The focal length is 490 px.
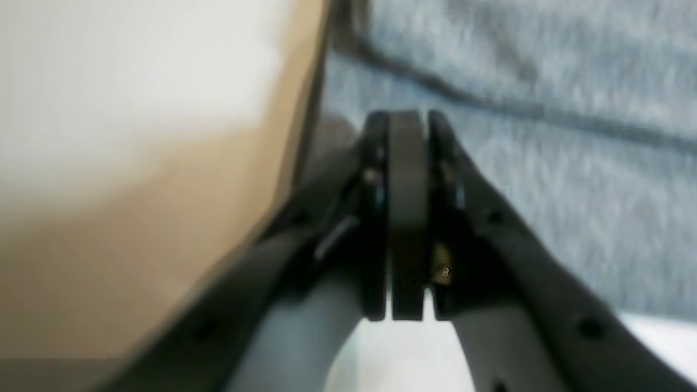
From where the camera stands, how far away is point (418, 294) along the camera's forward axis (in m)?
0.099

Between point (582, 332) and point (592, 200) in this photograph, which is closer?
point (582, 332)

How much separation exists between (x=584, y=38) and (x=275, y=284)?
13.6 cm

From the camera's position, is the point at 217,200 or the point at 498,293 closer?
the point at 498,293

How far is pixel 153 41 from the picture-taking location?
14.8 cm

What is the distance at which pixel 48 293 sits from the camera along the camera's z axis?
0.448ft

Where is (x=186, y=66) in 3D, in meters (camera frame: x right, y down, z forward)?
(-0.047, -0.038, 0.147)

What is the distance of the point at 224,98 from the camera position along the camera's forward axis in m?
0.148

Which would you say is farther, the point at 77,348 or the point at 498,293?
the point at 77,348

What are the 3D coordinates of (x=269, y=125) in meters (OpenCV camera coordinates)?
(-0.023, -0.021, 0.149)

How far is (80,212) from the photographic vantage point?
139 mm

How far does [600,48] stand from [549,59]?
20 millimetres

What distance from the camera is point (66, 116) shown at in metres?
0.142

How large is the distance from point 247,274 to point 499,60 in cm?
11.3

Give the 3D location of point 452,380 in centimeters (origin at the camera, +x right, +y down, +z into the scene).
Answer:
(3.1, 5.4, 14.4)

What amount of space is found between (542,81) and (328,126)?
7.1 centimetres

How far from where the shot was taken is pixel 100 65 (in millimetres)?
145

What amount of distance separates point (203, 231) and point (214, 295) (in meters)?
0.073

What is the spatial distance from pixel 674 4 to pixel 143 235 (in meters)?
0.200

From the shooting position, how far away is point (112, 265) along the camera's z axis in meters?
0.139

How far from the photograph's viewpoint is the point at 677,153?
0.513ft
